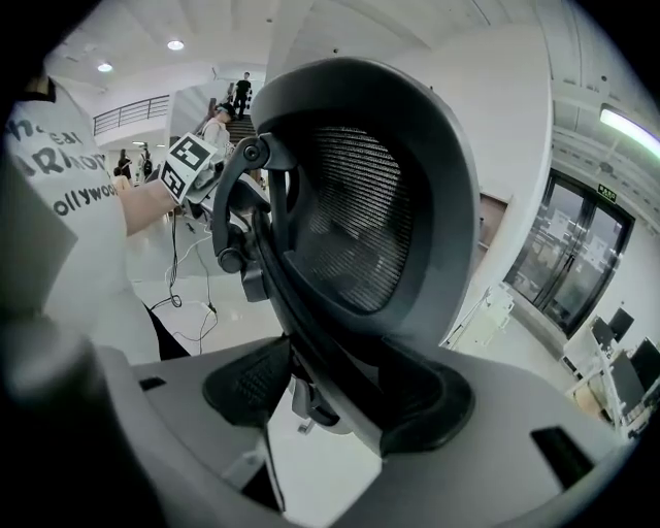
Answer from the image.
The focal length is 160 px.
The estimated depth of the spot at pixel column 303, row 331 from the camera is 9cm.
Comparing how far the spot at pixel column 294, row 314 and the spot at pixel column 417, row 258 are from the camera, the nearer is the spot at pixel column 417, row 258.
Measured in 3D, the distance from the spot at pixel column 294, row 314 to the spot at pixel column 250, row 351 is 4cm.
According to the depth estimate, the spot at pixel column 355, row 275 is 11cm from the camera.
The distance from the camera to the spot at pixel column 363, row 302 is 11cm.
